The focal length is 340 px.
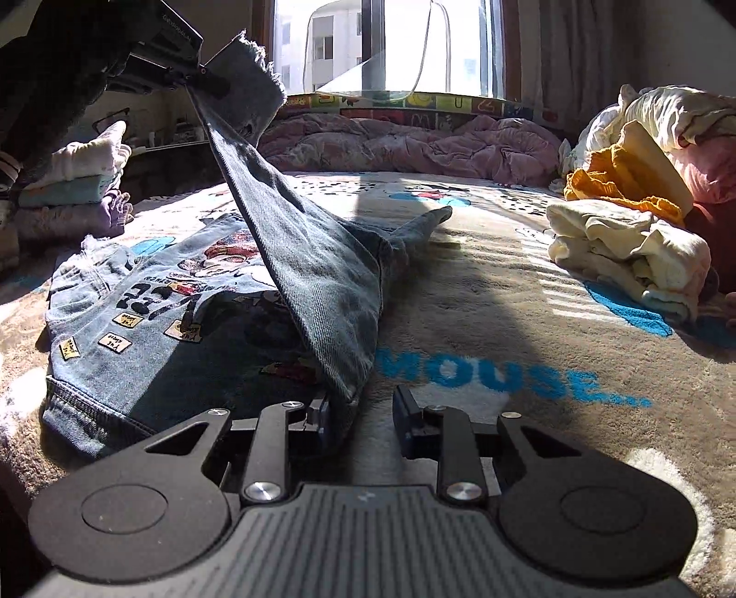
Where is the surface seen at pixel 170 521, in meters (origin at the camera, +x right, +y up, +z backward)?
(-0.033, -0.036, -0.043)

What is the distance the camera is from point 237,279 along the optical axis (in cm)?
27.4

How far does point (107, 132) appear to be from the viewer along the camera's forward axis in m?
0.461

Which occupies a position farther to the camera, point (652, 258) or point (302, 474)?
point (652, 258)

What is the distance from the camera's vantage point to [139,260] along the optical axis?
0.342 metres

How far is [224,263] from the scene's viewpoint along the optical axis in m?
0.335

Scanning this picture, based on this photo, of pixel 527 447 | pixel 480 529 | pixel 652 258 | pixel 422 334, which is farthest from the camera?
pixel 652 258

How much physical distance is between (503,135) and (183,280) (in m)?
1.504

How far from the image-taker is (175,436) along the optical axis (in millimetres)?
72

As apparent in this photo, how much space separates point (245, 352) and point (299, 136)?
162.1 cm

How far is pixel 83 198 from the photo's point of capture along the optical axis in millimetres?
440

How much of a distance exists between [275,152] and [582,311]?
1.603 m

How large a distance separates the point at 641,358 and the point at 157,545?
28.5cm

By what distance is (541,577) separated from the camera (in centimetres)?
3.3

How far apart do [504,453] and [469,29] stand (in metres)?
2.089

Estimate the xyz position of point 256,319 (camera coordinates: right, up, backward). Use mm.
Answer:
(-72, -6, -223)

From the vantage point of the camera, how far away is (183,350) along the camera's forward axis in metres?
0.198

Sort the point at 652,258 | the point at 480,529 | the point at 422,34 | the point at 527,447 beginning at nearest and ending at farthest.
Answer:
1. the point at 480,529
2. the point at 527,447
3. the point at 652,258
4. the point at 422,34

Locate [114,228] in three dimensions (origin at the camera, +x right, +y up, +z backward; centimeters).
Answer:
(-46.8, 15.4, -50.7)

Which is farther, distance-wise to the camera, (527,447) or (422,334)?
(422,334)

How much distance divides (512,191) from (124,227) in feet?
3.577

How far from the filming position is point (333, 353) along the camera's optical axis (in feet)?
0.467
